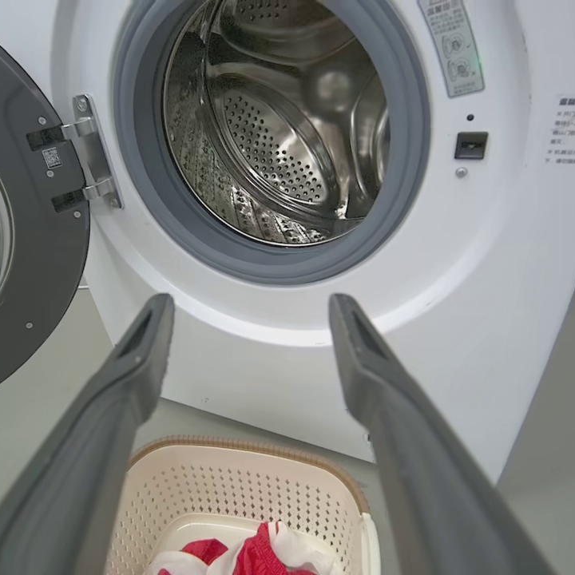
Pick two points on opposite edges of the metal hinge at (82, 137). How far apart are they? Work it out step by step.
Real size ≈ 11.9 cm
Endpoints: (72, 98), (99, 196)
Size in the image = √((99 - 72)² + (196 - 98)²) = 102 px
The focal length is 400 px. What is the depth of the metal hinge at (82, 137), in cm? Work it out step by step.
Distance from the camera = focal length · real size / size in the image = 400 · 11.9 / 102 = 46.7 cm
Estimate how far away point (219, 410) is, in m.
0.681
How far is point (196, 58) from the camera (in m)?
0.727
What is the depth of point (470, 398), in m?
0.444
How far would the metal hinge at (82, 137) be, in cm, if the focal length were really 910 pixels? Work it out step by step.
Distance from the camera = focal length · real size / size in the image = 910 · 11.9 / 102 = 106.2 cm
